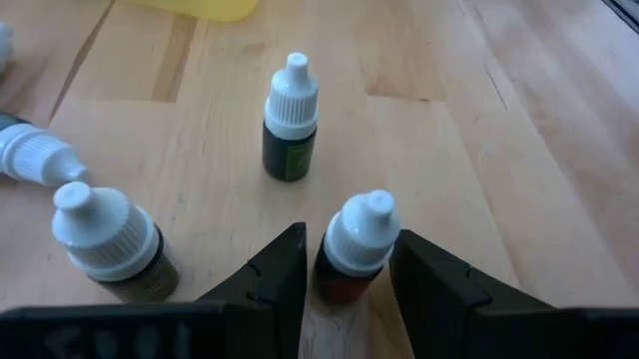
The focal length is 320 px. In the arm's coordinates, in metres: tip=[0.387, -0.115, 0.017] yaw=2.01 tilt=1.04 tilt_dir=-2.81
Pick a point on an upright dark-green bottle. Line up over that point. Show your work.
Upright dark-green bottle: pixel (290, 119)
Going straight down, the gripper lands at: (347, 248)
Offset right in the image ≈ -0.025 m
Offset up in the image ≈ 0.024 m
Image right, in the arm's axes = (cos(yaw), sin(yaw)) = (cos(2.01), sin(2.01)) = (-0.425, 0.905)
Image up, in the arm's axes = (-sin(yaw), cos(yaw)) = (-0.905, -0.425)
Move = offset right · image right + offset up · image up = -0.025 · (-0.425, 0.905) + 0.024 · (-0.905, -0.425) = (-0.011, -0.033) m
Target = tip + move = (0.387, -0.115) + (-0.011, -0.033) = (0.376, -0.148) m
Distance to move = √((-0.011)² + (-0.033)²) = 0.035 m
Already lined up (within 0.02 m)? 0.035 ≥ 0.02, so no
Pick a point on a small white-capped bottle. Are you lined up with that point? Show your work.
Small white-capped bottle: pixel (355, 248)
Going straight down, the gripper lands at: (347, 248)
Offset right in the image ≈ -0.008 m (measured in the arm's xy plane; from this camera angle, the point appears right of the landing spot)
Offset up in the image ≈ -0.019 m
Image right, in the arm's axes = (cos(yaw), sin(yaw)) = (cos(2.01), sin(2.01)) = (-0.425, 0.905)
Image up, in the arm's axes = (-sin(yaw), cos(yaw)) = (-0.905, -0.425)
Move = offset right · image right + offset up · image up = -0.008 · (-0.425, 0.905) + (-0.019) · (-0.905, -0.425) = (0.021, 0.001) m
Target = tip + move = (0.387, -0.115) + (0.021, 0.001) = (0.408, -0.114) m
Distance to move = √(0.021² + 0.001²) = 0.021 m
Lined up (within 0.02 m)? 0.021 ≥ 0.02, so no
